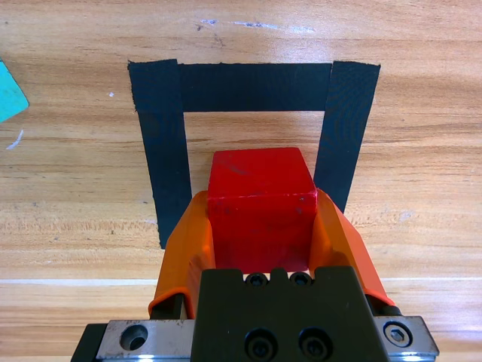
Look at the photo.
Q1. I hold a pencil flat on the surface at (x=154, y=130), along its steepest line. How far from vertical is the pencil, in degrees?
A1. 90°

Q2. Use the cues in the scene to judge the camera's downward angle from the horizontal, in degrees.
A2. 58°

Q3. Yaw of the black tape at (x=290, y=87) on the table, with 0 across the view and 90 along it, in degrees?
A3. 0°

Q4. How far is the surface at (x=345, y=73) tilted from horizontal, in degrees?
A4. 1°

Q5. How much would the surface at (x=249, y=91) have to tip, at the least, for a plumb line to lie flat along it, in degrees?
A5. 90°

